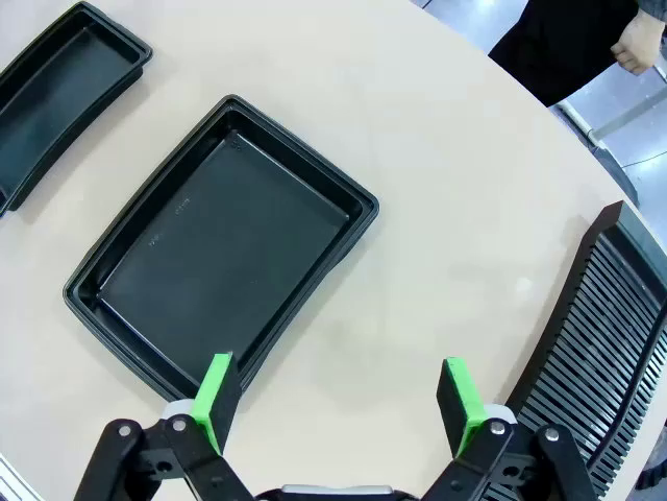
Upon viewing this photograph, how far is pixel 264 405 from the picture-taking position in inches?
9.71

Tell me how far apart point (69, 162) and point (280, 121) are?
0.603 ft

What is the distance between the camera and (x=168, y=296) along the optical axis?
0.247 m

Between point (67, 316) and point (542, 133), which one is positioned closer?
point (67, 316)

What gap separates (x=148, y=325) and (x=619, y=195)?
480 millimetres

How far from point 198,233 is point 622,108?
228.9 cm

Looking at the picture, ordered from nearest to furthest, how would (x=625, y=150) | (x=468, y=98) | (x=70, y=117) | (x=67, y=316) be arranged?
1. (x=67, y=316)
2. (x=70, y=117)
3. (x=468, y=98)
4. (x=625, y=150)

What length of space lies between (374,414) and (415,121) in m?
0.239

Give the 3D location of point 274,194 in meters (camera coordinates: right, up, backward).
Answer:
(-0.043, 0.049, -0.270)

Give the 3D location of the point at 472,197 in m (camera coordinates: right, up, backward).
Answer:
(0.117, 0.053, -0.297)

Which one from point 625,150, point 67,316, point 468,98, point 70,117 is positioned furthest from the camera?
point 625,150

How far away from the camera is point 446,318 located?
27.7cm

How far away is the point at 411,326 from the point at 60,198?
0.978 feet

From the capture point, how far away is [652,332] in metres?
0.284

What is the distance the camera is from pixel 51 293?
0.232 m

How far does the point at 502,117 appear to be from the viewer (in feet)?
1.039

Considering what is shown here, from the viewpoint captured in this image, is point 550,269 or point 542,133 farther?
point 542,133

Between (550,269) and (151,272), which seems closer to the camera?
(151,272)

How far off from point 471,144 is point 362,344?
197mm

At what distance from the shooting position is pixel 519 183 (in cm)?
30.7

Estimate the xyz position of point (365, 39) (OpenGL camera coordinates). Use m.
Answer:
(0.030, 0.208, -0.307)

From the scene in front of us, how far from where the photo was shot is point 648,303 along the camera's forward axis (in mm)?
289

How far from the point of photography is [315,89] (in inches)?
11.42
